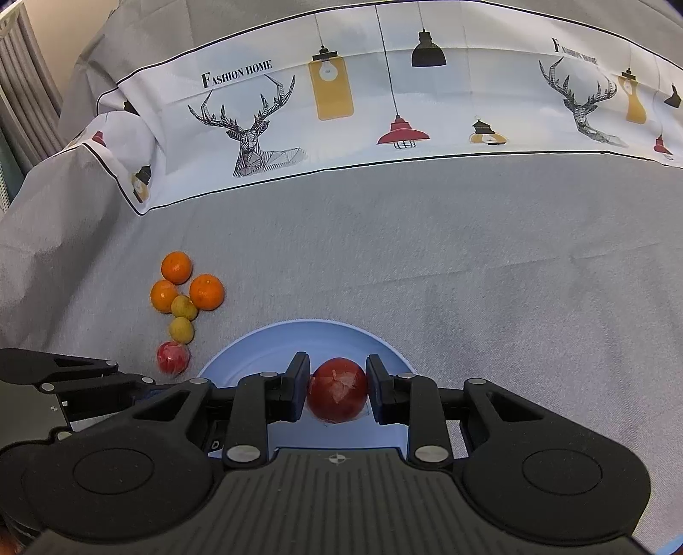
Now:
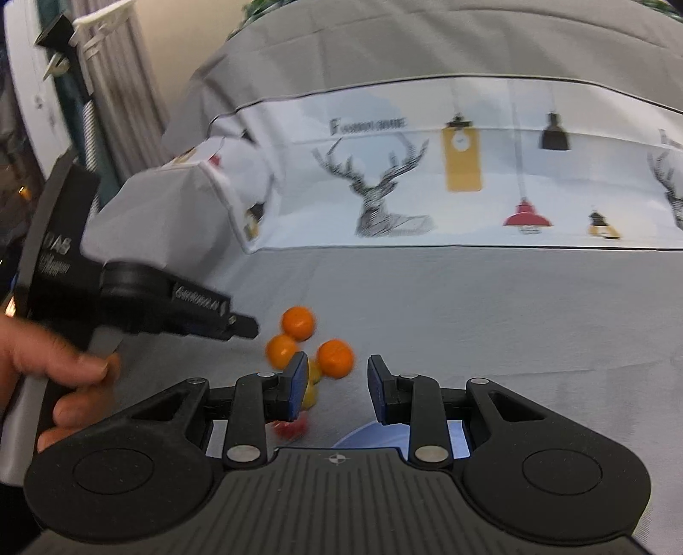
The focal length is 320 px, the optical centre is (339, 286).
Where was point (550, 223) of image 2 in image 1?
[426, 136]
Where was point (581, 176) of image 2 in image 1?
[461, 89]
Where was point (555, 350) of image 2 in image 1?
[423, 254]
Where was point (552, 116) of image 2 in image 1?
[423, 34]
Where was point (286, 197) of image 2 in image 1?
[169, 155]
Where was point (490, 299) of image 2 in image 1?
[355, 214]
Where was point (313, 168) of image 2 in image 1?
[190, 124]
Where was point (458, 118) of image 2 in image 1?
[323, 51]
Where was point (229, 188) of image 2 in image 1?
[113, 160]
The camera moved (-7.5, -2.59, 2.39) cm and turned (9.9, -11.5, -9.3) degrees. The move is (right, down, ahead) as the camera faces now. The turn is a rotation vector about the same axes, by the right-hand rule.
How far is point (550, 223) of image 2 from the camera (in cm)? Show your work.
In image 1: (426, 136)
Lens distortion: too large to triangulate
Depth by eye ≈ 41.8 cm
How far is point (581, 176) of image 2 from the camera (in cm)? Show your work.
In image 1: (461, 89)
Lens distortion: too large to triangulate
Depth by eye ≈ 40.2 cm
